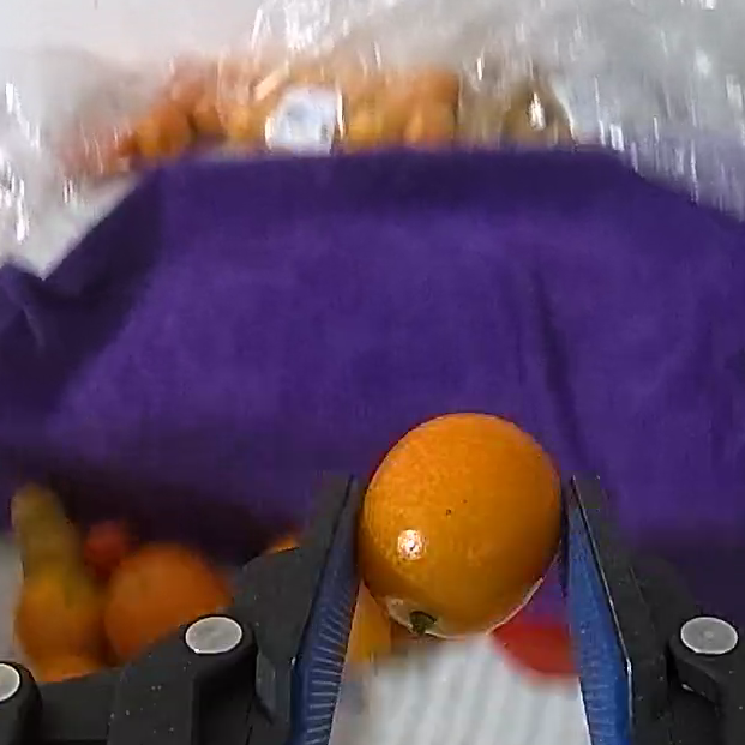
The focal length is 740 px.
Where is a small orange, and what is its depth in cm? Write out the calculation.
Position in the image: (462, 500)
Endpoints: (359, 525), (559, 525)
Size in the image = 559 − 359 = 200 px
True size ≈ 3.0 cm
Distance = focal length × true size / size in the image = 740 × 3.0 / 200 = 11.1 cm
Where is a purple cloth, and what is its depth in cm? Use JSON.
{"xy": [242, 332], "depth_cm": 31.6}
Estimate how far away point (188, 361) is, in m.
0.306
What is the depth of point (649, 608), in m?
0.082
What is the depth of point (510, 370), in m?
0.274
